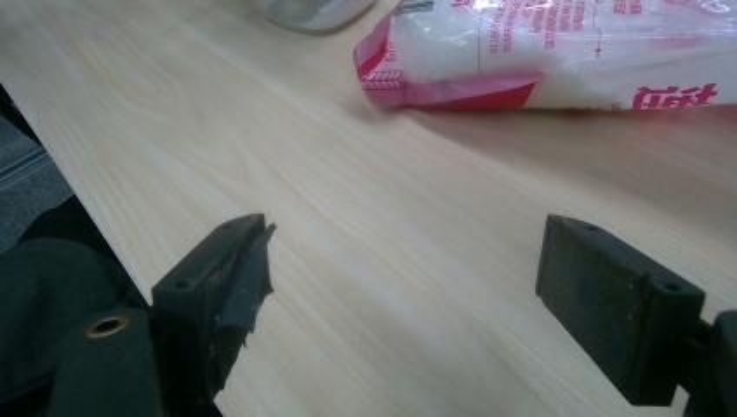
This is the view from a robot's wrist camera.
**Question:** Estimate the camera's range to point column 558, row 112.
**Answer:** 18.7 centimetres

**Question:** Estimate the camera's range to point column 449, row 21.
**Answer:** 16.5 centimetres

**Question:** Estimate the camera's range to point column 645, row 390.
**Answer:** 6.8 centimetres

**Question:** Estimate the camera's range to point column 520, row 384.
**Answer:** 11.9 centimetres

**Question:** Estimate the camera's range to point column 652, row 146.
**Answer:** 16.9 centimetres

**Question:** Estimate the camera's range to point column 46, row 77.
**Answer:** 25.0 centimetres

